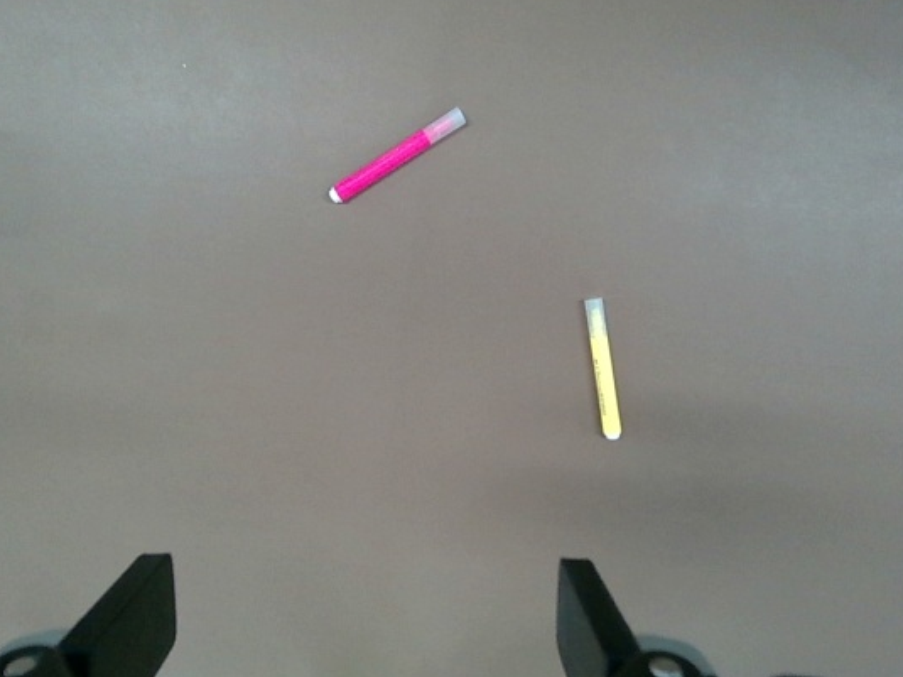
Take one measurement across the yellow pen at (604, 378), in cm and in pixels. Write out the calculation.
Actual size ~ 13.3 cm
Edge pixels: (593, 299), (613, 440)
Size in the image = sqrt((613 - 593)**2 + (440 - 299)**2) = 142 px
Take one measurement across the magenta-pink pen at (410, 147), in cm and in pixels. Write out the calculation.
Actual size ~ 13.5 cm
Edge pixels: (331, 199), (463, 114)
Size in the image = sqrt((463 - 331)**2 + (199 - 114)**2) = 157 px
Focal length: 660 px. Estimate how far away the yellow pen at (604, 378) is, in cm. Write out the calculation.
Distance = focal length * actual size / size in the image = 660 * 13.3 / 142 = 61.8 cm
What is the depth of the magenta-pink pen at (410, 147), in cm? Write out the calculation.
Distance = focal length * actual size / size in the image = 660 * 13.5 / 157 = 56.8 cm
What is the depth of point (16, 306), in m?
0.604
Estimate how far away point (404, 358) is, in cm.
60.4
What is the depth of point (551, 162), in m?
0.569
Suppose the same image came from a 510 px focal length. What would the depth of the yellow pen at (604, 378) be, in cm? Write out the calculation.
Distance = focal length * actual size / size in the image = 510 * 13.3 / 142 = 47.8 cm
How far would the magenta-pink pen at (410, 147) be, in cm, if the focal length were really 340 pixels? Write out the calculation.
Distance = focal length * actual size / size in the image = 340 * 13.5 / 157 = 29.2 cm
